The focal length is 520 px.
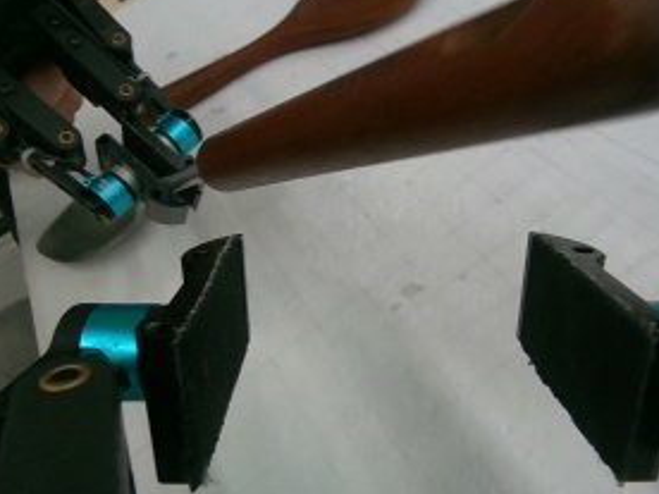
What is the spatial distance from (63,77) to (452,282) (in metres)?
0.185

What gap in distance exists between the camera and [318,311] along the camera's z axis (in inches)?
8.75

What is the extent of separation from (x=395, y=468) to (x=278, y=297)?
90mm

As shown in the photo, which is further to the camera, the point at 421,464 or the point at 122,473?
the point at 421,464

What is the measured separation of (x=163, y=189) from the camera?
0.194m

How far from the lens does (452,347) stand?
19.5 centimetres

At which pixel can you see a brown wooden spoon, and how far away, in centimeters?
(340,8), 34.3 centimeters

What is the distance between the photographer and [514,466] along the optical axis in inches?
6.49

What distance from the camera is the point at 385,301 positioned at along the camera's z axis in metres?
0.215

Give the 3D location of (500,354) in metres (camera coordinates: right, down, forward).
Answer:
(0.062, 0.039, 0.187)

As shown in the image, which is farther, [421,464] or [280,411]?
[280,411]

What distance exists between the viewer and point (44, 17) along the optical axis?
0.202 m

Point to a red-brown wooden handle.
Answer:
(447, 79)

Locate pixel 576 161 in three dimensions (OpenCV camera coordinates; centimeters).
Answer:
(10.8, -3.7, 22.5)

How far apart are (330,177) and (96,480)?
22.4cm

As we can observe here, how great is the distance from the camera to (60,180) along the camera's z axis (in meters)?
0.187

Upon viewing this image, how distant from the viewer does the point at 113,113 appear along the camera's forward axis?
208 mm

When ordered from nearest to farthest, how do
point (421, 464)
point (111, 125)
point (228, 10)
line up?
point (421, 464)
point (111, 125)
point (228, 10)

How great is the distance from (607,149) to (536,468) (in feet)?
0.458
